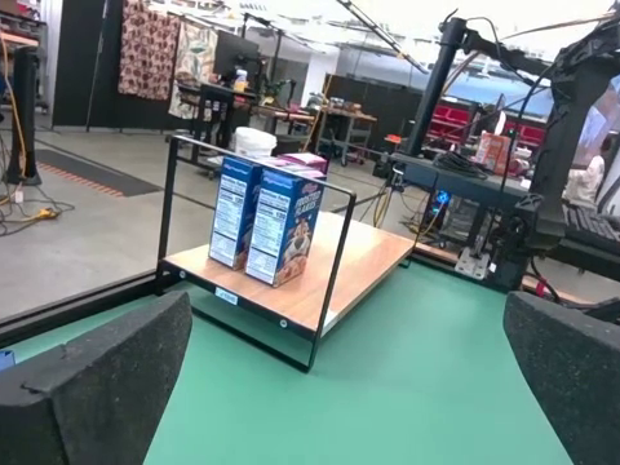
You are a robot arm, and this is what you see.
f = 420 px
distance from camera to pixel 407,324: 52.9cm
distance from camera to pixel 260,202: 42.8cm
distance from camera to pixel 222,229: 46.0cm
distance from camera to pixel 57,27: 371.7cm
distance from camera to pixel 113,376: 7.2cm
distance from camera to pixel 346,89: 409.5cm
